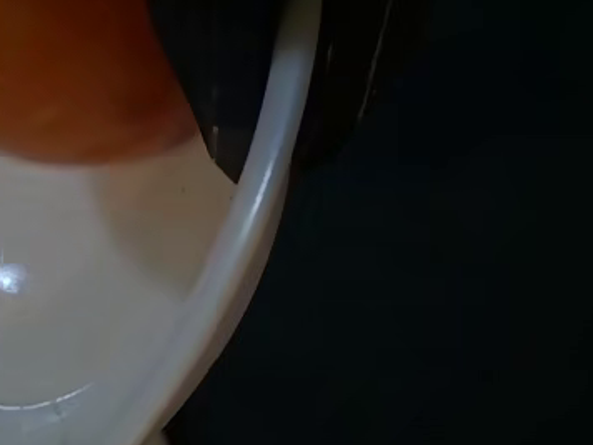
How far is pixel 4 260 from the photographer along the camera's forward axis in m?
0.14

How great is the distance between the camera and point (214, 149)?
0.08 meters

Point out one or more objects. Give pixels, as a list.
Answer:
- orange fruit (2, 4)

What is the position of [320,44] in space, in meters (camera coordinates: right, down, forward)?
(0.002, -0.019, 0.072)

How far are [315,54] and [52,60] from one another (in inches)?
1.36

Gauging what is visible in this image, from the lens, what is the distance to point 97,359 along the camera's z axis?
0.12 metres

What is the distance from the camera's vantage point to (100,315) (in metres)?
0.13

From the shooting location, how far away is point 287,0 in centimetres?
6.9

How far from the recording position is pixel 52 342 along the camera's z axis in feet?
0.43

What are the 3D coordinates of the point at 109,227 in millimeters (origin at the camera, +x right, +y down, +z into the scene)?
(-37, 1, 129)

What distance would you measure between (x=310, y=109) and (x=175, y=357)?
30mm

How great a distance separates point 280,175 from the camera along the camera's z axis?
0.07m

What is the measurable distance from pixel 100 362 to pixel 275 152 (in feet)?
0.22

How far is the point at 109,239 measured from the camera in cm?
12.9
